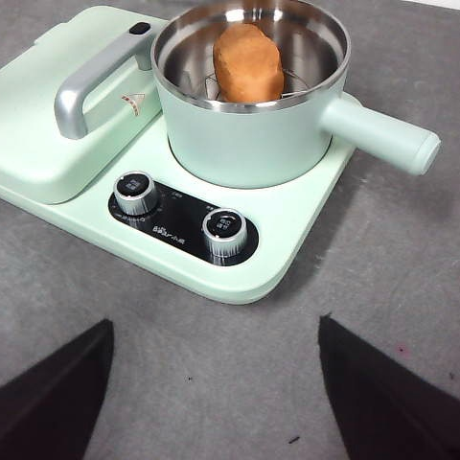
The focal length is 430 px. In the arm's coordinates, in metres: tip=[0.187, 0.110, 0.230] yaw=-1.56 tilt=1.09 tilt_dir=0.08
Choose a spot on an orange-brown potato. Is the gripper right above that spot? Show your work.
Orange-brown potato: at (249, 62)
Going straight down, the gripper lands: below the picture
Gap right in the picture ≈ 0.019 m
Gap up in the picture ≈ 0.261 m
Picture right, in the arm's axes = (cos(yaw), sin(yaw)) = (cos(-1.56), sin(-1.56)) = (0.011, -1.000)
Picture up, in the arm's axes = (-sin(yaw), cos(yaw)) = (1.000, 0.011)
Move = gap right · picture right + gap up · picture up = 0.019 · (0.011, -1.000) + 0.261 · (1.000, 0.011) = (0.261, -0.016) m
Target = tip + move = (0.187, 0.110) + (0.261, -0.016) = (0.448, 0.094) m
Length of the move = √(0.261² + (-0.016)²) = 0.261 m
Lined up (within 0.02 m)? 0.261 ≥ 0.02, so no
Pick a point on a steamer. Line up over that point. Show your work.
Steamer: at (249, 144)
Going straight down, the gripper lands: below the picture
Gap right in the picture ≈ 0.014 m
Gap up in the picture ≈ 0.206 m
Picture right, in the arm's axes = (cos(yaw), sin(yaw)) = (cos(-1.56), sin(-1.56)) = (0.011, -1.000)
Picture up, in the arm's axes = (-sin(yaw), cos(yaw)) = (1.000, 0.011)
Move = gap right · picture right + gap up · picture up = 0.014 · (0.011, -1.000) + 0.206 · (1.000, 0.011) = (0.206, -0.012) m
Target = tip + move = (0.187, 0.110) + (0.206, -0.012) = (0.393, 0.098) m
Length of the move = √(0.206² + (-0.012)²) = 0.206 m
Lined up to begin with (within 0.02 m)? 0.206 ≥ 0.02, so no
